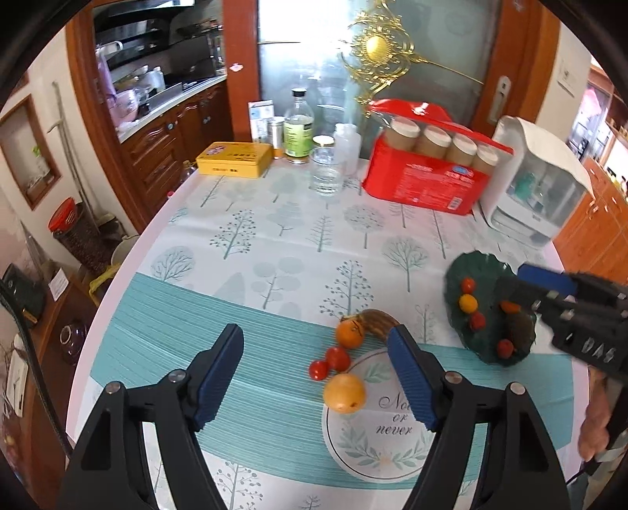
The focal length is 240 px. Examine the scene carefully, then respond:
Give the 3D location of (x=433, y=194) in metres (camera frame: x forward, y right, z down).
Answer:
(0.476, 0.269, -0.160)

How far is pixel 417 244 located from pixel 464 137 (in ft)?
0.828

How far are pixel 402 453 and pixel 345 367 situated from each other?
15.6 centimetres

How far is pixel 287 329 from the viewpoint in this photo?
1.126 ft

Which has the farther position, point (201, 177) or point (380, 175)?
point (201, 177)

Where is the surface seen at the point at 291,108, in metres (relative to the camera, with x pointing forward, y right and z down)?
(0.493, -0.052, -0.382)

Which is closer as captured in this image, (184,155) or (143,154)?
(143,154)

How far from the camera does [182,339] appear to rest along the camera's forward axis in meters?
0.319

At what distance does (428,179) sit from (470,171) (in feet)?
0.323

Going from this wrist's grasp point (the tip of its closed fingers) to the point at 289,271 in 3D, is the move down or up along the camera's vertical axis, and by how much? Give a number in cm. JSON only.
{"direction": "up", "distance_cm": 2.5}

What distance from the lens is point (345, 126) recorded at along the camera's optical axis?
0.490 meters

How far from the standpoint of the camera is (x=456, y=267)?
394mm

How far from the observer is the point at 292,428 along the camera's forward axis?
0.855 ft

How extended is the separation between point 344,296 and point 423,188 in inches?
11.87

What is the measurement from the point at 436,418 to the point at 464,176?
508 millimetres

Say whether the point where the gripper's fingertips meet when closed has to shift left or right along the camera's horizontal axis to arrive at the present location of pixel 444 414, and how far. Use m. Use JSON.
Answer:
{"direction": "right", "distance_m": 0.044}

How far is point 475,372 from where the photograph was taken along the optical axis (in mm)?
301

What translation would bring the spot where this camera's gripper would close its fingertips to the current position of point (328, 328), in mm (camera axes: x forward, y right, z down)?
(216, 23, 57)

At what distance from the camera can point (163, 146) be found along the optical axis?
3.807 ft

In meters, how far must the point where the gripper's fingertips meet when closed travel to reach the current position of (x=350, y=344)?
0.199

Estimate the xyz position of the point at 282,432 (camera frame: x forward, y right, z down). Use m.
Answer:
(0.256, -0.040, 0.216)

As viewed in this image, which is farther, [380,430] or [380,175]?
[380,175]

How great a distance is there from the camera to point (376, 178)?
1.575 ft

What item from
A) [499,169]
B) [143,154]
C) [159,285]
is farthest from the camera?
[143,154]

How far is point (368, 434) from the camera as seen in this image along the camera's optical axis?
0.844 ft

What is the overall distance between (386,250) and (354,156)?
0.255m

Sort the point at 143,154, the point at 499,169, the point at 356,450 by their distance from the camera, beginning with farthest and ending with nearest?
the point at 143,154
the point at 499,169
the point at 356,450
